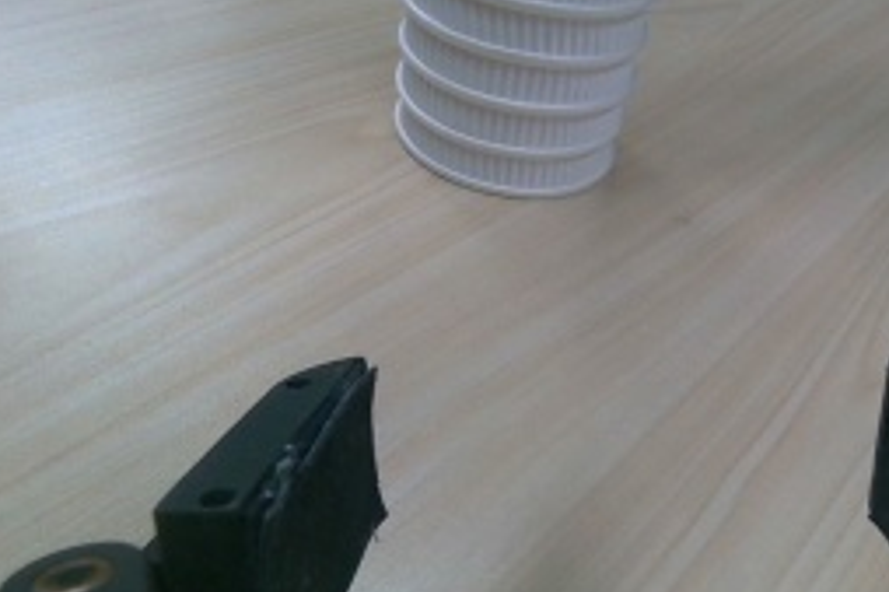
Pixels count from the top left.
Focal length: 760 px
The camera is fourteen centimetres above the work surface.
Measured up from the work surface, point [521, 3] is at six centimetres.
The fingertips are six centimetres off the work surface.
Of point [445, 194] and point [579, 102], point [579, 102] is higher.
